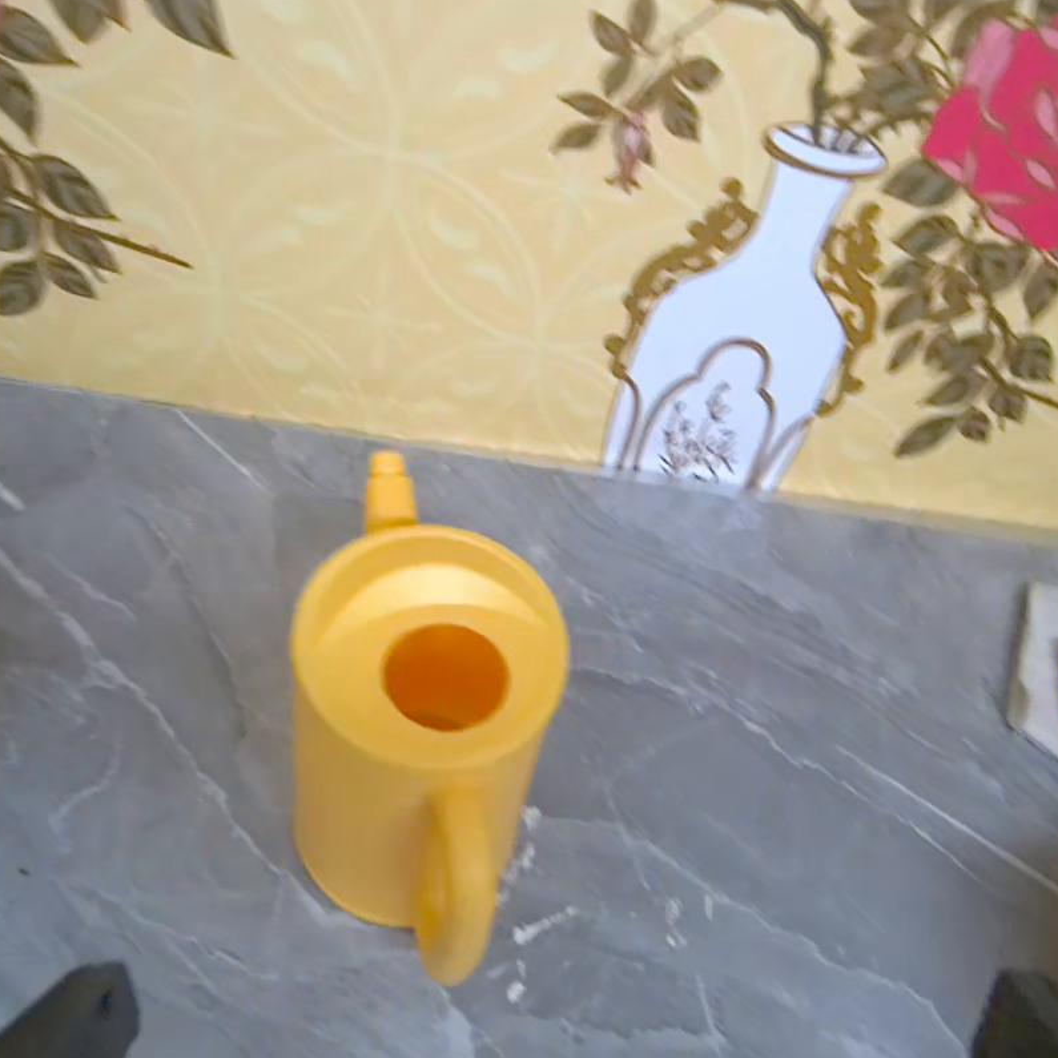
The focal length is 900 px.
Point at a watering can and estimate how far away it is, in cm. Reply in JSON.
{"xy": [429, 736], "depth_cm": 27.1}
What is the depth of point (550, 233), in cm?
47.6
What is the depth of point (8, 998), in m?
0.301
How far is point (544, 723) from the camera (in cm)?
28.4
